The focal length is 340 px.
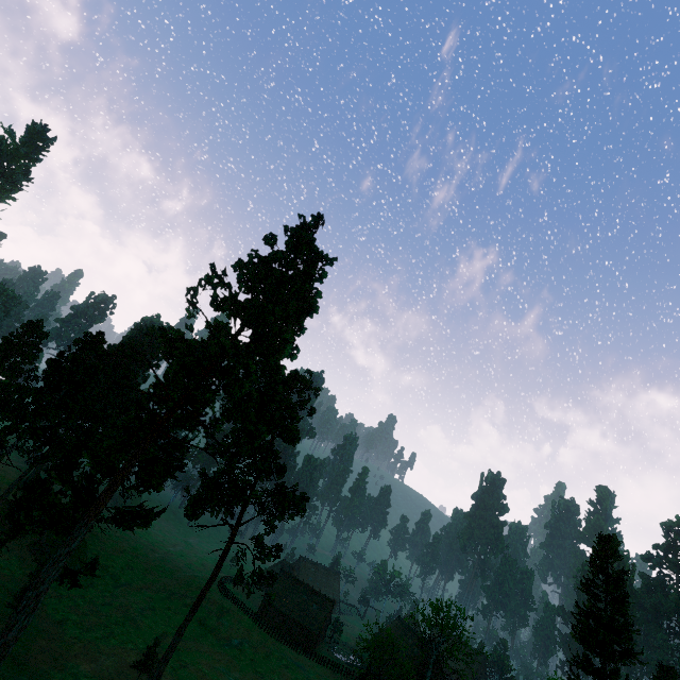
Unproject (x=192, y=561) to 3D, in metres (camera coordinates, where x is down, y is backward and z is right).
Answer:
(47.08, -72.25, -31.27)

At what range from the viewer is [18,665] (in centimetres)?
2689

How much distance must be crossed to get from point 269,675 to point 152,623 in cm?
1693

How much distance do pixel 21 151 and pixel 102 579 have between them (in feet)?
308

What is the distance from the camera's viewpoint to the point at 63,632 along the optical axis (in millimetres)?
33781

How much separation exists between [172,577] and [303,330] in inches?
2131

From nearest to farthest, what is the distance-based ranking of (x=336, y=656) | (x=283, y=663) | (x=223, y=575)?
(x=283, y=663) → (x=336, y=656) → (x=223, y=575)

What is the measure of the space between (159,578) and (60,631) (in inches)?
1006

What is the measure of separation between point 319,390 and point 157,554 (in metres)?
57.5

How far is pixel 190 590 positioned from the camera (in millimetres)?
55219

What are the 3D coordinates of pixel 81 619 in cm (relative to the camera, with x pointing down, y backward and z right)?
(3065, -3722, -2832)

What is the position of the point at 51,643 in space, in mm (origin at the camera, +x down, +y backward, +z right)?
(28076, -31469, -26699)

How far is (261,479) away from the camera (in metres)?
29.5

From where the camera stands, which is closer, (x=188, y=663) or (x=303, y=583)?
(x=188, y=663)

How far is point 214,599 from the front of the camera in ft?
181

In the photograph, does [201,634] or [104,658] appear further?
[201,634]

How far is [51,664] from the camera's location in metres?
28.8

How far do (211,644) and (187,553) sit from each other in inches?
1384

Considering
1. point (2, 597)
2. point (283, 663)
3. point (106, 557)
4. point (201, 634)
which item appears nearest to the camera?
point (2, 597)

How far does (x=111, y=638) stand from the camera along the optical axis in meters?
36.4

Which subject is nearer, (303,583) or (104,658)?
(104,658)

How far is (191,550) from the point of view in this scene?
255 ft

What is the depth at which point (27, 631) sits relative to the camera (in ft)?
102
